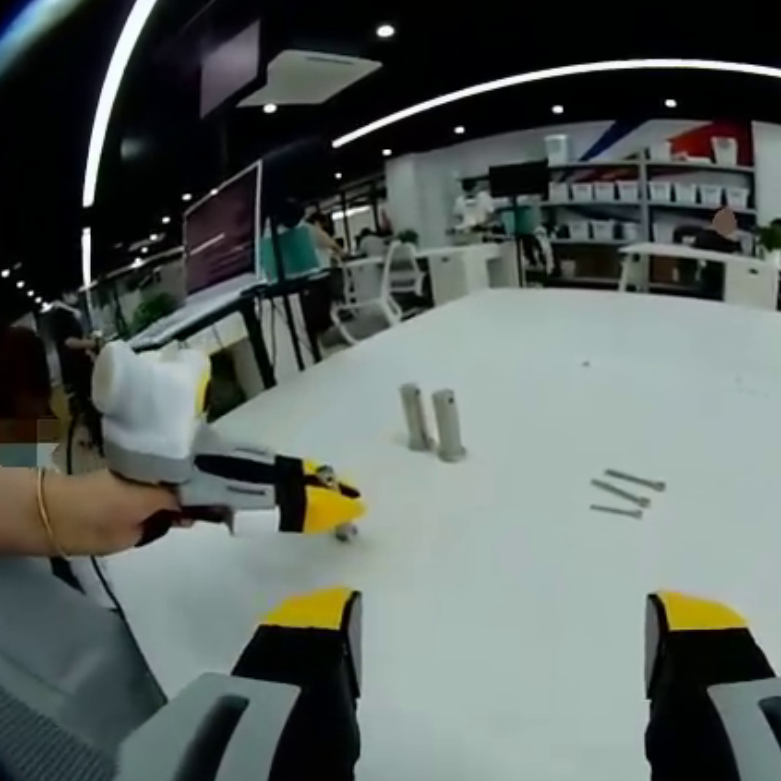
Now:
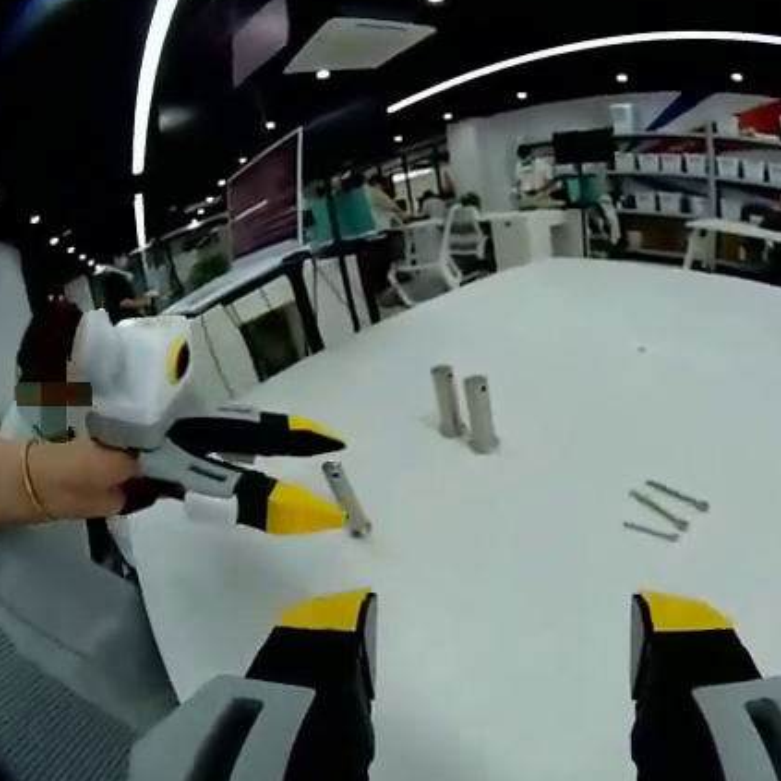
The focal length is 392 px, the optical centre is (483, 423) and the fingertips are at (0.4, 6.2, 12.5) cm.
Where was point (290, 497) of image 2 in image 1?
[319, 498]
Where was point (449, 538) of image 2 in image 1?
[432, 535]
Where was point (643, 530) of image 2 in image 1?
[607, 509]
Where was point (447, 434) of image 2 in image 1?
[416, 449]
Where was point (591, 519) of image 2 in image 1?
[560, 507]
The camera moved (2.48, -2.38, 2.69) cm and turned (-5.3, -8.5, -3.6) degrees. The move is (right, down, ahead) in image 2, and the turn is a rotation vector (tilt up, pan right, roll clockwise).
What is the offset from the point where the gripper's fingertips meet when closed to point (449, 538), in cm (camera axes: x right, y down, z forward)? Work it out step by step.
In image 1: (432, 535)
Lens distortion: small
Corrected for the turn = (432, 535) rotated by (5.3, 8.5, 3.6) degrees = (485, 494)
Parallax in y = 494 - 538 = -44 px
Pixels from centre = 494 - 423 = 71 px
Depth = (focal length * move down - pixels from centre * move ahead) / parallax = (392 * (-2.38) - 71 * 2.69) / (-44) = (-932.96 - 190.99) / (-44) = -1123.95 / (-44) = 25.5 cm
Right of the camera ≈ -2.3 cm
Down from the camera ≈ 7.7 cm
From the fingertips = (right, down, depth) - fingertips = (-2.3, 7.7, 25.5) - (0.4, 6.2, 12.5) = (-2.7, 1.5, 13.0) cm
Between the fingers? no
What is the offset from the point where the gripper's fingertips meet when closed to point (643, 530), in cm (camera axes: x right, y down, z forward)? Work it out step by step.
In image 1: (607, 509)
Lens distortion: large, but it mostly cancels out here
Corrected for the turn = (607, 509) rotated by (5.3, 8.5, 3.6) degrees = (667, 485)
Parallax in y = 485 - 530 = -45 px
Pixels from centre = 485 - 423 = 62 px
Depth = (focal length * move down - pixels from centre * move ahead) / parallax = (392 * (-2.38) - 62 * 2.69) / (-45) = (-932.96 - 166.78) / (-45) = -1099.74 / (-45) = 24.4 cm
Right of the camera ≈ 10.8 cm
Down from the camera ≈ 7.2 cm
From the fingertips = (right, down, depth) - fingertips = (10.8, 7.2, 24.4) - (0.4, 6.2, 12.5) = (10.4, 1.0, 11.9) cm
Between the fingers? no
